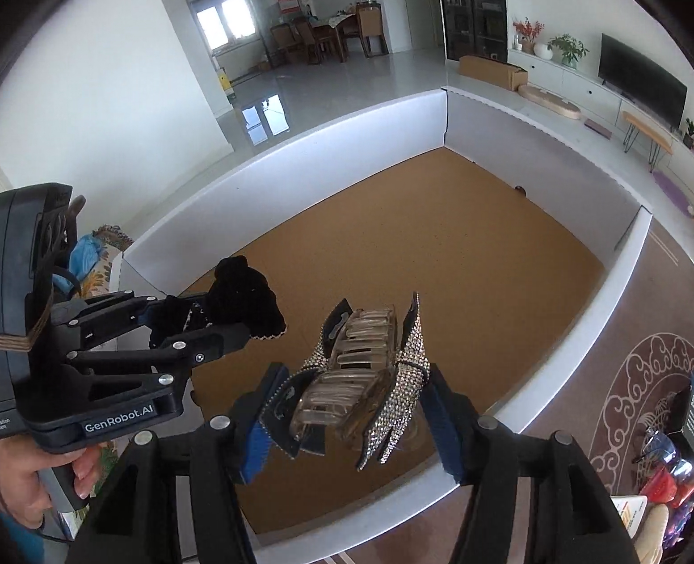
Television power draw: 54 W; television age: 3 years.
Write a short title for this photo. Robotic Grippers at Work Over an Open Box
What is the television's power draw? 54 W
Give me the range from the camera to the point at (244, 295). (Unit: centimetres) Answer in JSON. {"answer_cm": 16.3}
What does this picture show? Black grippers hold a sparkly hair clip and a fuzzy black item over a shallow, open box with white sides, in a bright room with a TV.
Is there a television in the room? Yes, there is a television in the background.
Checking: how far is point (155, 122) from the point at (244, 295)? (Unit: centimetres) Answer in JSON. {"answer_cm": 186.6}
